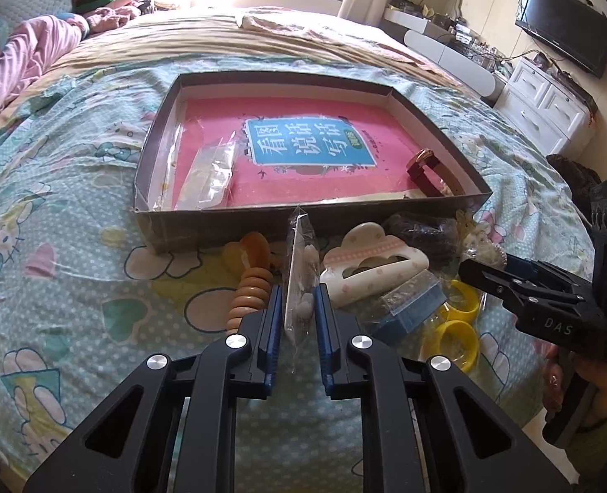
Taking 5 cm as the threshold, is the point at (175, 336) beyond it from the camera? Yes
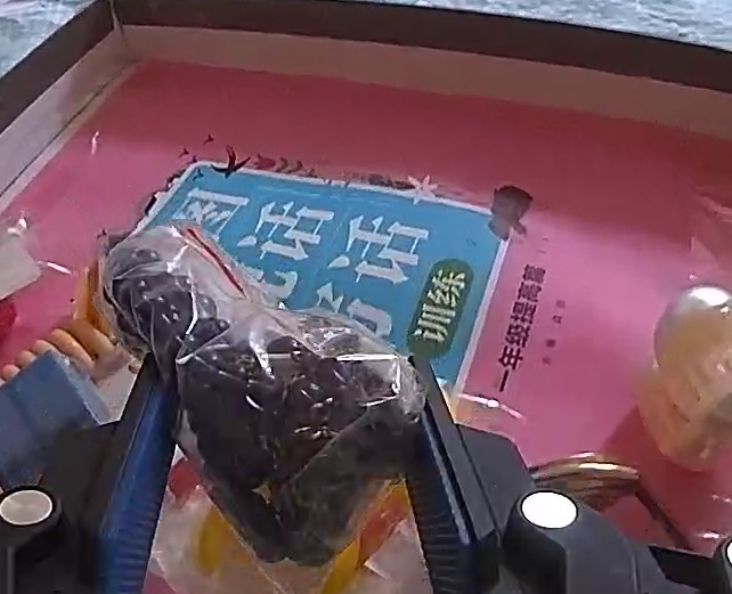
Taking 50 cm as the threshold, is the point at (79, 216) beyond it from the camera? No
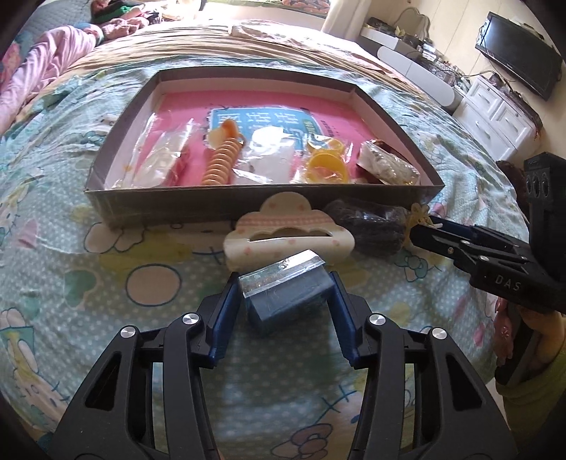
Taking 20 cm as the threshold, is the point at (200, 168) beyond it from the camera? No
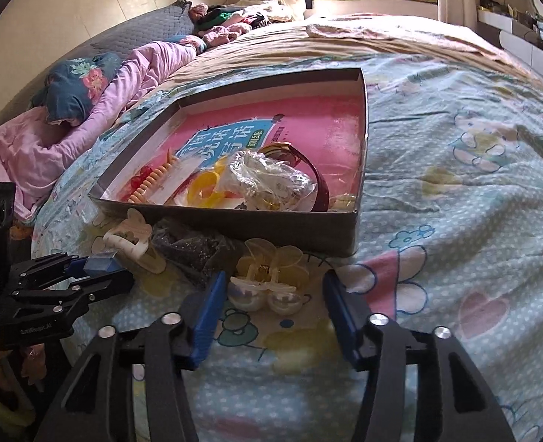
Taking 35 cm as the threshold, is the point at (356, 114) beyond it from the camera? No
